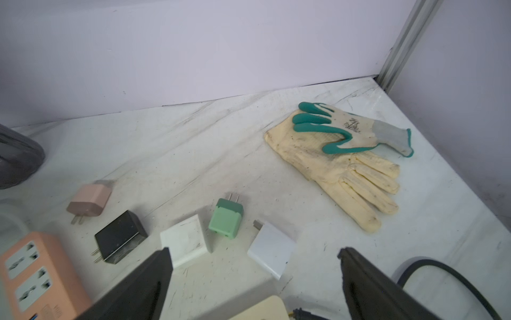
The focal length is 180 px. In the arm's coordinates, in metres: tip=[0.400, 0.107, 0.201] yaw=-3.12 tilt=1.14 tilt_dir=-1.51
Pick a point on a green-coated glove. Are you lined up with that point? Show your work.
Green-coated glove: at (354, 130)
Spot straight below the gripper: (263, 290)
Gap right in the picture: about 0.198 m
Gap up in the picture: about 0.257 m
Picture right, in the arm's axes = (cos(yaw), sin(yaw)) = (cos(-3.12), sin(-3.12)) = (-1.000, -0.022)
Picture up, in the arm's axes = (-sin(yaw), cos(yaw)) = (0.022, -1.000)
Move = gap right * picture right + gap up * picture up = 0.198 * (-1.000, -0.022) + 0.257 * (0.022, -1.000) = (-0.192, -0.261) m
Goal = tip + move = (0.400, 0.107) + (-0.192, -0.261) = (0.208, -0.154) m
Length of the move = sqrt((-0.192)^2 + (-0.261)^2) = 0.324 m
Lined up (within 0.02 m)? 0.324 >= 0.02, so no
